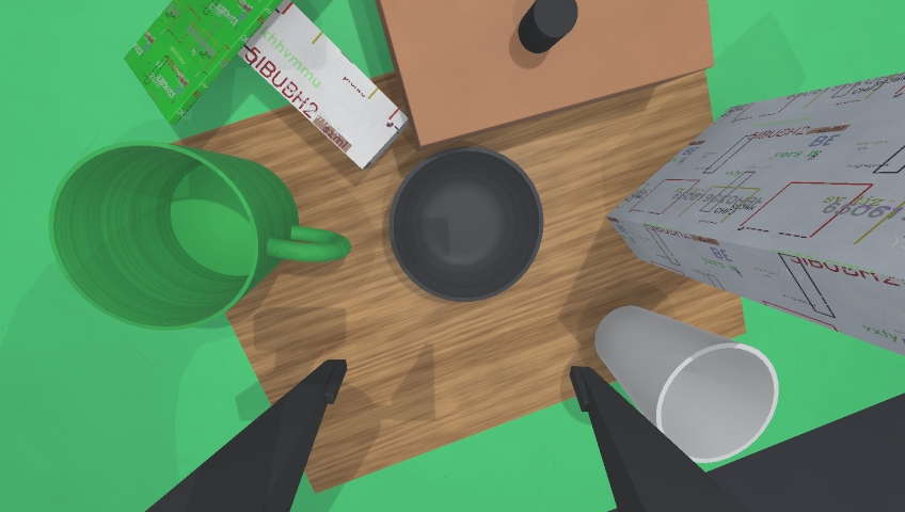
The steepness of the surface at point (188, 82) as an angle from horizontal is 37 degrees.
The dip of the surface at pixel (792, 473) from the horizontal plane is 90 degrees.
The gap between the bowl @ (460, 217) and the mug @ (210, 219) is 1.0 inches.
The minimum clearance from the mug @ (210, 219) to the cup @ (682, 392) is 7.7 inches.
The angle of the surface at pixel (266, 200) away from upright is 2 degrees.
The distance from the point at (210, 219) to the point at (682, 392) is 14.0 inches.
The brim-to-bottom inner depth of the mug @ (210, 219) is 3.4 inches.
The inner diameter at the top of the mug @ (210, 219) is 3.4 inches.
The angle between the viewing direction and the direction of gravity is 14 degrees.
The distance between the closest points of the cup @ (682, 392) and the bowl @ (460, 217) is 3.4 inches.
